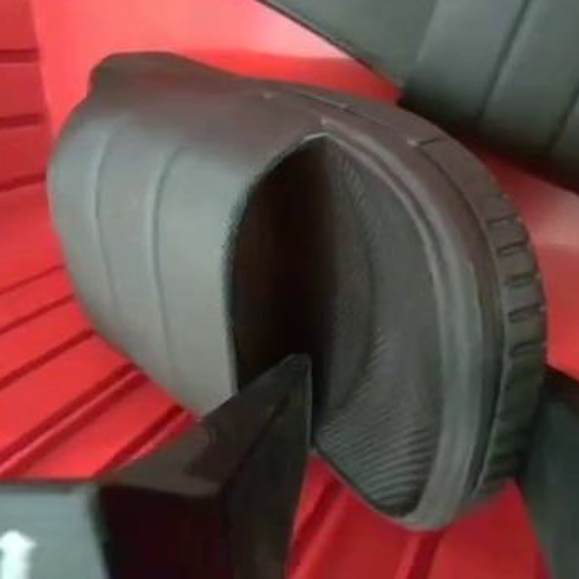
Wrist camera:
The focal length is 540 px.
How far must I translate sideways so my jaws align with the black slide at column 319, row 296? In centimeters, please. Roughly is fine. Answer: Left: 2 cm.
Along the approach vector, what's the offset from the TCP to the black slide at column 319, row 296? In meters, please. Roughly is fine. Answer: 0.02 m.
